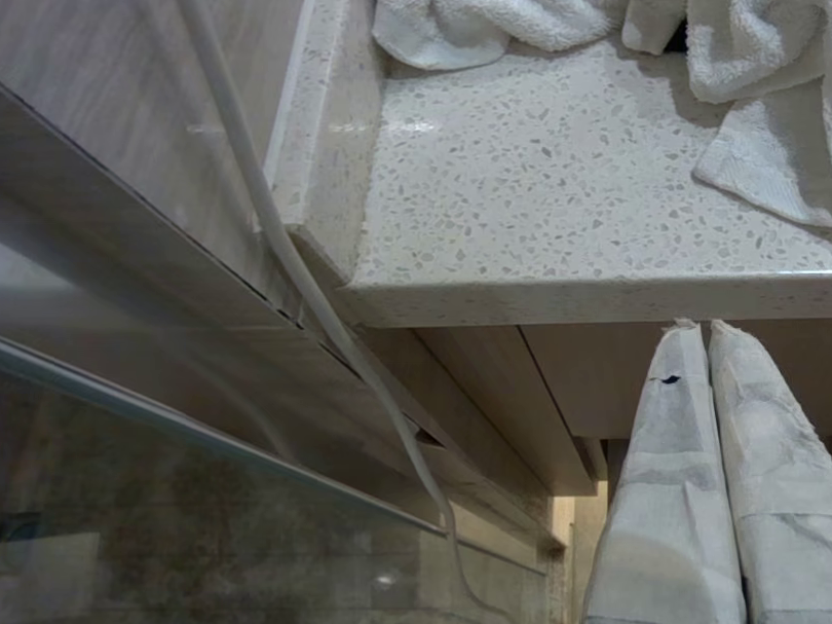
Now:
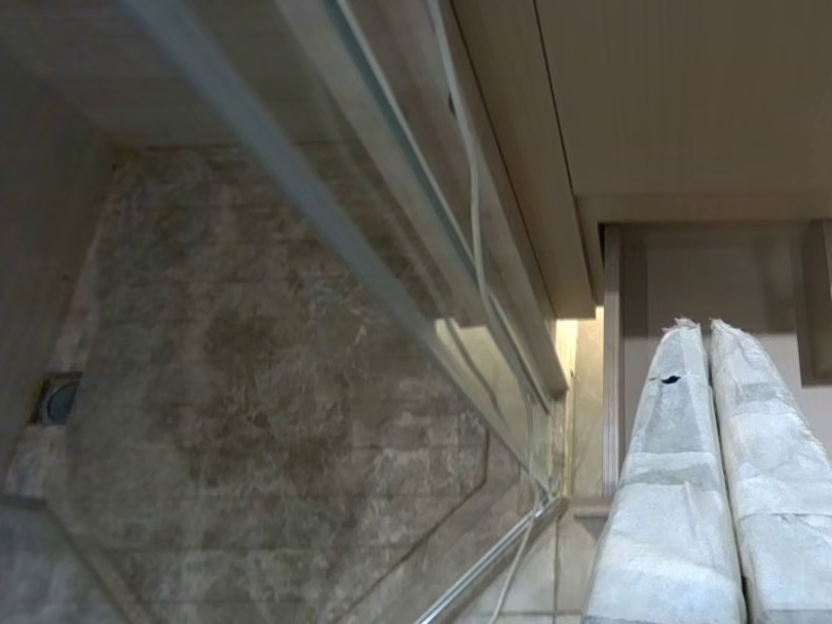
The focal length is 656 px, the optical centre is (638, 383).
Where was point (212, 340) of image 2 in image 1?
[183, 480]
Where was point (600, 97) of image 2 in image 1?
[608, 385]
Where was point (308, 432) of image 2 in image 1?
[286, 589]
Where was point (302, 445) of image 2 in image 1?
[279, 605]
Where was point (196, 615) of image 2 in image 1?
out of view
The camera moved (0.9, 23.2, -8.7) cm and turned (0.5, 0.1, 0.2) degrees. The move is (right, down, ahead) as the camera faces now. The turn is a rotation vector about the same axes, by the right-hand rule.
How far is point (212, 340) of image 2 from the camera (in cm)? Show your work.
Same point in image 1: (183, 480)
Lens distortion: small
Corrected for the turn = (183, 480) rotated by (-0.5, -0.1, -0.2) degrees = (181, 488)
Parallax in y = 488 - 340 = 148 px
Pixels from centre = 488 - 383 = 105 px
Depth = (focal length × move down - pixels from centre × move ahead) / parallax = (656 × 23.2 - 105 × (-8.7)) / 148 = (15219.2 - (-913.5)) / 148 = 16132.7 / 148 = 109.0 cm
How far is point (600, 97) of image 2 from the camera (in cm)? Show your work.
Same point in image 1: (608, 385)
Lens distortion: small
Corrected for the turn = (608, 385) rotated by (-0.5, -0.1, -0.2) degrees = (607, 391)
Parallax in y = 391 - 97 = 294 px
Pixels from centre = 391 - 383 = 8 px
Depth = (focal length × move down - pixels from centre × move ahead) / parallax = (656 × 23.2 - 8 × (-8.7)) / 294 = (15219.2 - (-69.6)) / 294 = 15288.8 / 294 = 52.0 cm
